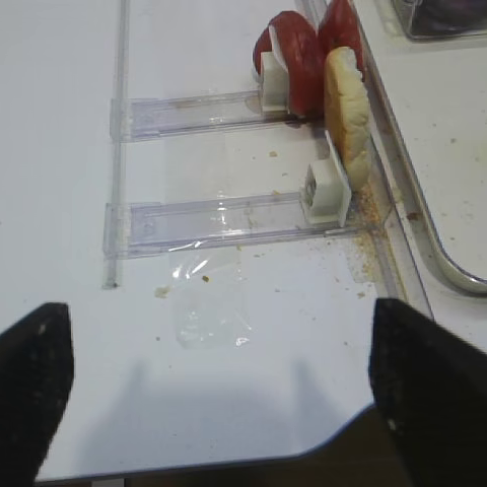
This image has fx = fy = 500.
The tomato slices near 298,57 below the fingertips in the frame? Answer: No
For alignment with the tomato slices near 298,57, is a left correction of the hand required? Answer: No
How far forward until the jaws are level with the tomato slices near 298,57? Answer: Around 24.6 centimetres
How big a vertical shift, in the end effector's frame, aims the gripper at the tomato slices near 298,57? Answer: Up by 5.0 centimetres
